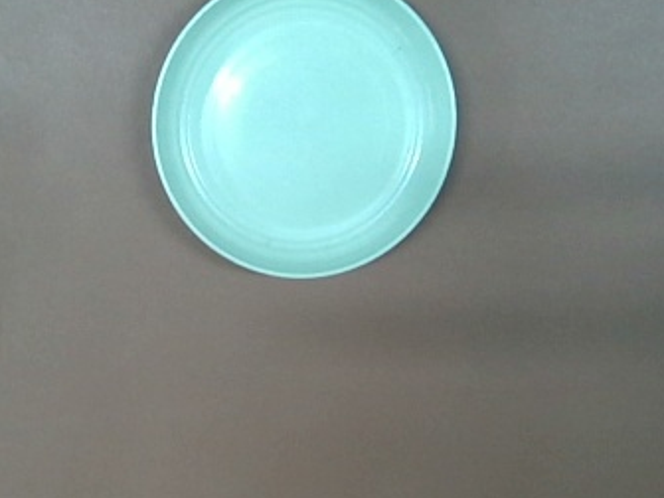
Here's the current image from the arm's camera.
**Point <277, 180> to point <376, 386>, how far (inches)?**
About 6.7 in apart.

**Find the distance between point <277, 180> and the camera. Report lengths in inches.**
Looks like 21.1 in.

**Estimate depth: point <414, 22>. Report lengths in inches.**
That's 20.0 in.

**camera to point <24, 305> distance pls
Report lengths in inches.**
About 21.2 in from the camera.

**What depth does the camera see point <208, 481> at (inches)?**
Estimated at 22.8 in.

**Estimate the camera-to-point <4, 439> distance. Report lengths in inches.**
I'd say 21.9 in.

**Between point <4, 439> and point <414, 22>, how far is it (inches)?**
Roughly 16.6 in in a straight line.

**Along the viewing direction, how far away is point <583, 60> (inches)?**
Maybe 21.5 in.

